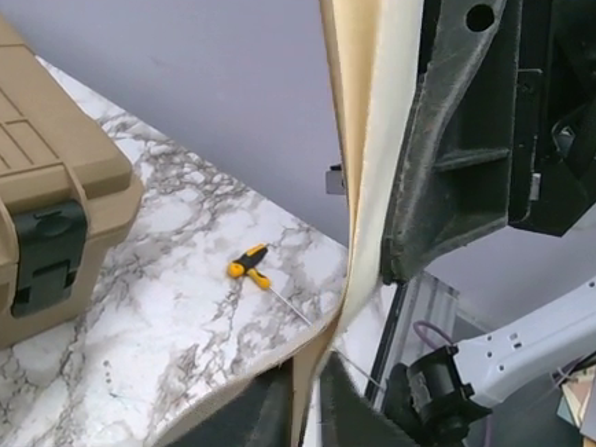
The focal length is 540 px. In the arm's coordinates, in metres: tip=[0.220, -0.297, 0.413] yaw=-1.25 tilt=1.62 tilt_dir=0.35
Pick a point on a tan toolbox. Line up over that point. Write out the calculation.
Tan toolbox: pixel (14, 194)
Spot straight below the gripper: (307, 362)
Gap right in the picture ≈ -0.146 m
Gap up in the picture ≈ 0.210 m
Picture right, in the arm's axes = (cos(yaw), sin(yaw)) = (cos(-1.25), sin(-1.25)) = (0.315, -0.949)
Picture up, in the arm's axes = (-sin(yaw), cos(yaw)) = (0.949, 0.315)
Move = gap right × picture right + gap up × picture up = -0.146 × (0.315, -0.949) + 0.210 × (0.949, 0.315) = (0.153, 0.205) m
Target = tip + move = (0.220, -0.297) + (0.153, 0.205) = (0.373, -0.092) m
Distance to move = √(0.153² + 0.205²) = 0.256 m
Already lined up (within 0.02 m)? 0.256 ≥ 0.02, so no
